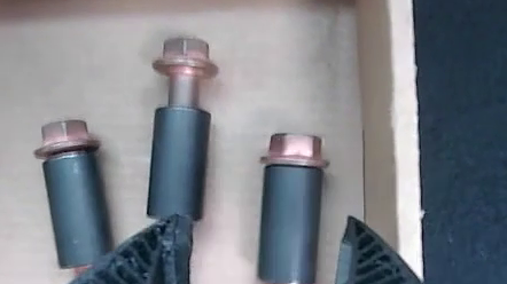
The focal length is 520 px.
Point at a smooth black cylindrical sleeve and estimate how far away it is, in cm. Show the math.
Location: (293, 188)
Edge pixels: (260, 223), (319, 227)
Size in the image = sqrt((319 - 260)**2 + (227 - 223)**2) = 59 px
Real size ~ 1.7 cm
Distance = focal length * real size / size in the image = 520 * 1.7 / 59 = 15.0 cm
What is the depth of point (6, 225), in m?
0.176
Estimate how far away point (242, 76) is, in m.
0.168
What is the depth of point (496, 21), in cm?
16.1
